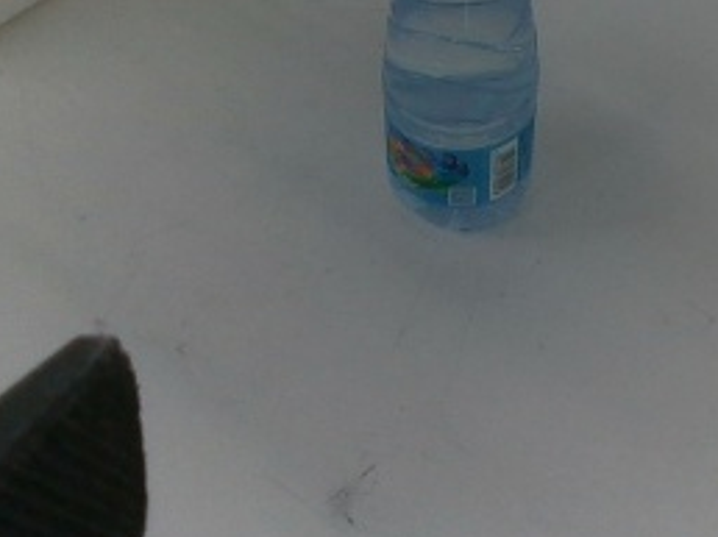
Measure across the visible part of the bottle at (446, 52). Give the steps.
Physical size ≈ 5.9 cm
Endpoints: (384, 48), (534, 59)
Apparent size = √((534 - 384)² + (59 - 48)²) = 150 px
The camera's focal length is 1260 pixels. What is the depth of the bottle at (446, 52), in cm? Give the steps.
Distance from the camera = focal length · physical size / apparent size = 1260 · 5.9 / 150 = 49.6 cm
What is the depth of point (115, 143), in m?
0.602
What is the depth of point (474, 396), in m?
0.518
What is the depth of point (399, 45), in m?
0.489
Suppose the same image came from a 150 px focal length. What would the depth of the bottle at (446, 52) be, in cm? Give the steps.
Distance from the camera = focal length · physical size / apparent size = 150 · 5.9 / 150 = 5.9 cm
